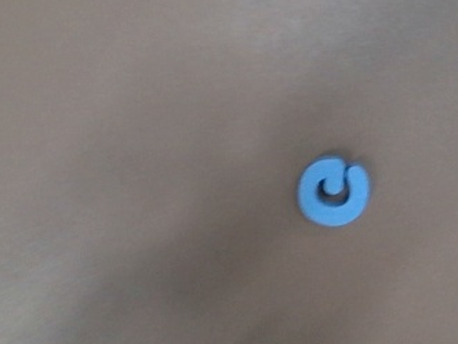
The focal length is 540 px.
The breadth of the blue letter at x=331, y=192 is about 3.3 centimeters.
